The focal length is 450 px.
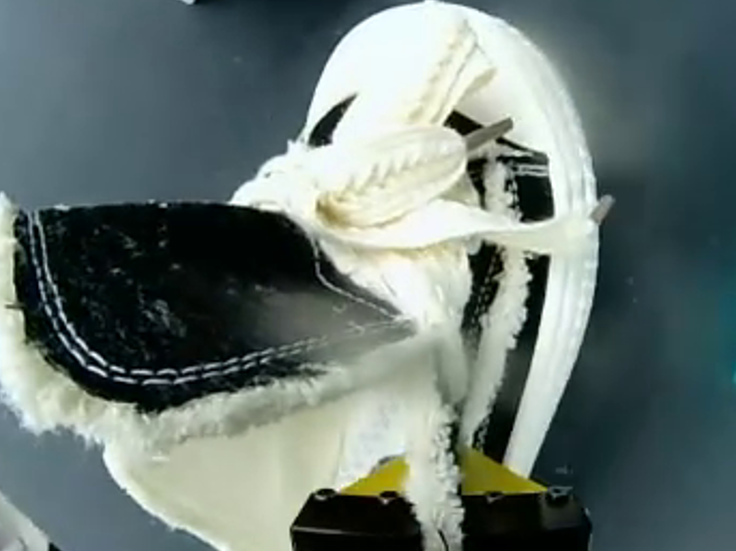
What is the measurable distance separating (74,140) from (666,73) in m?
0.33

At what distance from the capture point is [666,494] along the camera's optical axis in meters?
0.21

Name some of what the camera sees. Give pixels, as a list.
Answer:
- shoe (318,318)

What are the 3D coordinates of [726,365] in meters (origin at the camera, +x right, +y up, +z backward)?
(0.203, -0.052, -0.197)

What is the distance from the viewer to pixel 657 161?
193 mm

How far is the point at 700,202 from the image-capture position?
192 mm

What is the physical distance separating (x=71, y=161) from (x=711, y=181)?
0.36 m

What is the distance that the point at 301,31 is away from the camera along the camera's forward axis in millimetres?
203

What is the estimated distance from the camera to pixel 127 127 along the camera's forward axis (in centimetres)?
21.3

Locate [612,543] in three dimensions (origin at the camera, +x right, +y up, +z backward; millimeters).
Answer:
(142, -166, -212)

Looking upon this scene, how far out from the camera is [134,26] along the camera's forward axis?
208 millimetres

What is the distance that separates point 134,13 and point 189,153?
0.10 metres

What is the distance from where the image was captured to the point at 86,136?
0.21m

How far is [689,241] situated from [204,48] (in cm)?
27.5

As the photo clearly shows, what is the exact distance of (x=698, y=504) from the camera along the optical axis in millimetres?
205
